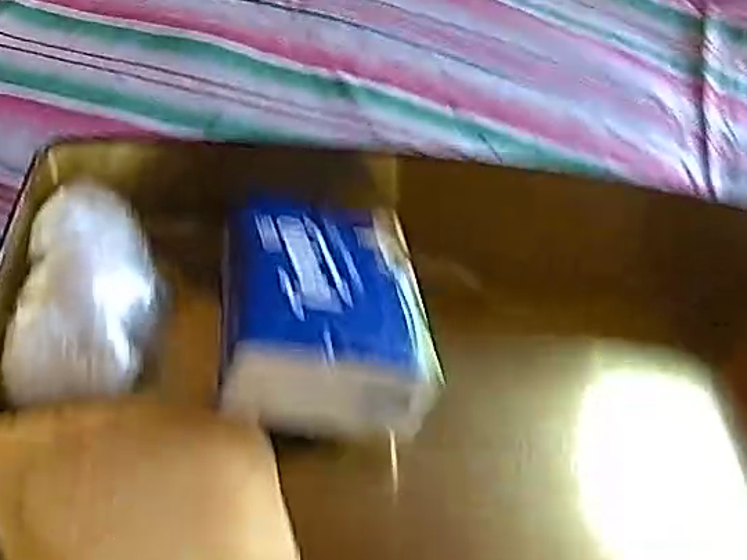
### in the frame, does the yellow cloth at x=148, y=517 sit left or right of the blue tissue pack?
Left.

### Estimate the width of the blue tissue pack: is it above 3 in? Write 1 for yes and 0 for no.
0

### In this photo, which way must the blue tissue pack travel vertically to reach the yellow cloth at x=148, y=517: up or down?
Down.

